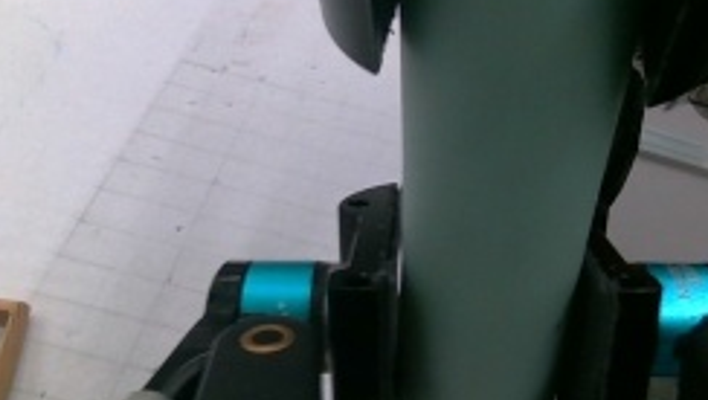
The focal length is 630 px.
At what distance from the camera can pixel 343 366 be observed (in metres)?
0.078

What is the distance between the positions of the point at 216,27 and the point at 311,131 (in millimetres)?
99

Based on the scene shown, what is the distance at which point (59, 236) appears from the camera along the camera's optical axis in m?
0.290

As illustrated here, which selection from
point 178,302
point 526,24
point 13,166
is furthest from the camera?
point 13,166

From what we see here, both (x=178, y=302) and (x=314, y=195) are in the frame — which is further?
(x=314, y=195)

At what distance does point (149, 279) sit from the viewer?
28.3cm

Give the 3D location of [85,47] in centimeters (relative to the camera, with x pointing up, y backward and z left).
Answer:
(8.5, -36.4, 14.8)

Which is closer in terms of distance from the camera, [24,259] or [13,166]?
[24,259]

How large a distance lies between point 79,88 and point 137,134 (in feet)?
0.148

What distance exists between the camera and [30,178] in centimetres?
30.6

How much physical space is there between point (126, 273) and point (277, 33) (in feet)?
0.604

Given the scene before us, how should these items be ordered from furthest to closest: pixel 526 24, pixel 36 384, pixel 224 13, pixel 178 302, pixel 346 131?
pixel 224 13 > pixel 346 131 > pixel 178 302 > pixel 36 384 > pixel 526 24

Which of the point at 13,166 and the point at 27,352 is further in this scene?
the point at 13,166

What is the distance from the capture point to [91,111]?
0.336 metres

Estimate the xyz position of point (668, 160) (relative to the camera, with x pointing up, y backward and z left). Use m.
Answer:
(0.089, -1.368, -0.713)

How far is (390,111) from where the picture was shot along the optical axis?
0.368 m

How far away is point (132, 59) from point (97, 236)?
119 mm

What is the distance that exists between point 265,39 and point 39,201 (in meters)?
0.162

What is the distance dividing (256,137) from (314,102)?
1.69 inches

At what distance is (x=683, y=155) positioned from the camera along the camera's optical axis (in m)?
1.384

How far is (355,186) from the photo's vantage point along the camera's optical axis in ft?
1.081

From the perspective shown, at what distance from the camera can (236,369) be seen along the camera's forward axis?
0.066 m

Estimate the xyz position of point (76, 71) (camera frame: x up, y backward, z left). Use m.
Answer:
(0.069, -0.352, 0.148)
